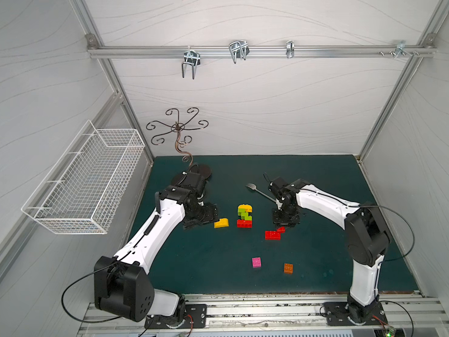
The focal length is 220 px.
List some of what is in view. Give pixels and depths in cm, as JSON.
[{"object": "orange brick", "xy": [288, 267], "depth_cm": 84.1}, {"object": "small red brick", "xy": [241, 223], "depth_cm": 95.9}, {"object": "brown metal hook stand", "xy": [203, 172], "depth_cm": 113.9}, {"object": "pink brick", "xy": [257, 262], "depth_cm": 85.7}, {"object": "silver metal spoon", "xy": [250, 185], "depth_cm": 110.7}, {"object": "aluminium base rail", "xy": [407, 312], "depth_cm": 68.7}]
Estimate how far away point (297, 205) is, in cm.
68.4
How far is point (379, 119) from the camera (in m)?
1.071
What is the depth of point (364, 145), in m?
1.213
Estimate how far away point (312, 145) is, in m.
1.210
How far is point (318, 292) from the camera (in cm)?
80.1
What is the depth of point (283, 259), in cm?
87.2
